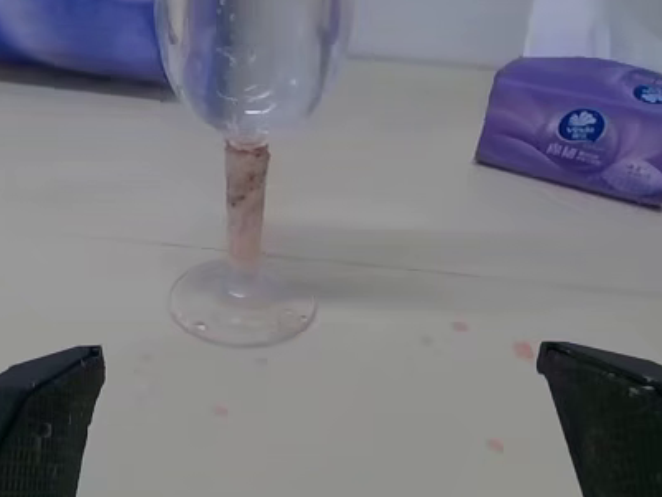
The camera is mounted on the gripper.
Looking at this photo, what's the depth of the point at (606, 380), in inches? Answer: 3.5 inches.
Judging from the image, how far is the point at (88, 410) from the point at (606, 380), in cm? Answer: 7.3 centimeters.
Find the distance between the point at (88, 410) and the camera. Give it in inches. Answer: 3.6 inches.
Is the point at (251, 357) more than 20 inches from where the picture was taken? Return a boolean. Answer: False
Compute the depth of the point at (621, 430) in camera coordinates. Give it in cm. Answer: 8.5 centimeters.
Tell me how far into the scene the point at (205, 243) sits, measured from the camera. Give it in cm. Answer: 33.9 centimeters.
